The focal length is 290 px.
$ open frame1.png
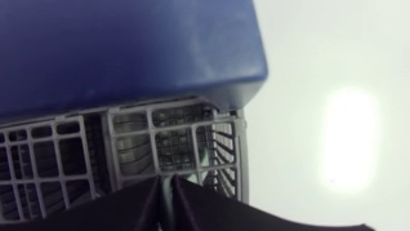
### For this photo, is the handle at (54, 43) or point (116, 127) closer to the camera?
handle at (54, 43)

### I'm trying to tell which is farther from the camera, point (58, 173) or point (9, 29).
point (58, 173)

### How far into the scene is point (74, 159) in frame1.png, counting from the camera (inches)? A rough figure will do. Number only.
5

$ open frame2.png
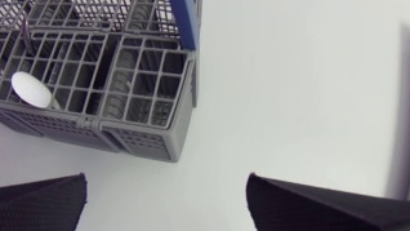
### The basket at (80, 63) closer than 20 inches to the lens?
yes

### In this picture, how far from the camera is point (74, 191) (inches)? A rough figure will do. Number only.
3

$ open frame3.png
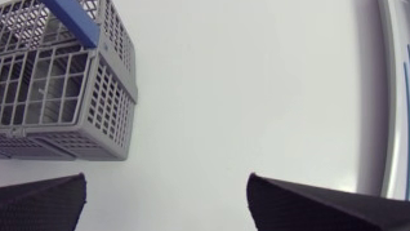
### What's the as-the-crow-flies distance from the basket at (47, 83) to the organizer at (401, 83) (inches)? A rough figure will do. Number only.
13

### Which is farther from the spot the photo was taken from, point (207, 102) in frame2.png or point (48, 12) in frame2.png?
point (207, 102) in frame2.png

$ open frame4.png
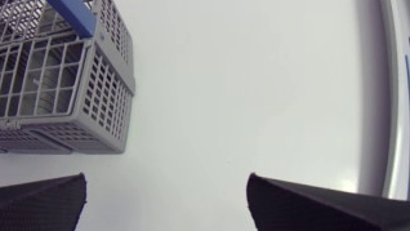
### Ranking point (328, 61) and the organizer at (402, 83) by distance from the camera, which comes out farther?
point (328, 61)

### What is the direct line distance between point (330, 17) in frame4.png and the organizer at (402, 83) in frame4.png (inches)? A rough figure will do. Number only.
5

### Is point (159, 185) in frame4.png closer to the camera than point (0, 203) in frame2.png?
no

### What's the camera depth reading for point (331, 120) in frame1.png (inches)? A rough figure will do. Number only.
10

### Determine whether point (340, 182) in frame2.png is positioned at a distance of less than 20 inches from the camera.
yes

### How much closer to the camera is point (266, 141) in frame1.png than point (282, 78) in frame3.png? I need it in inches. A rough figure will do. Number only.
3

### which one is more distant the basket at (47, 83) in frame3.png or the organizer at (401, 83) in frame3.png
organizer

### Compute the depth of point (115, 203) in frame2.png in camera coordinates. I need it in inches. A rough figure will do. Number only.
11

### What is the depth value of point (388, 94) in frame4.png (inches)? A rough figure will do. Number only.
12

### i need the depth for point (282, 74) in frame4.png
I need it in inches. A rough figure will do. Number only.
12

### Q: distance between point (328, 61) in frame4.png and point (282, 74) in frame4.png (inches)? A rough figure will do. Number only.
2

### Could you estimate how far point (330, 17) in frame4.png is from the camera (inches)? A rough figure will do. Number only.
13

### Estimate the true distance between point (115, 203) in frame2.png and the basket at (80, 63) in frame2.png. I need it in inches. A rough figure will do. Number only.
6

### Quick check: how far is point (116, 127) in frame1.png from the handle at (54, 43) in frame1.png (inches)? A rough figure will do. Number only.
3

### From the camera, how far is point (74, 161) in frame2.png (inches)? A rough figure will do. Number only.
12

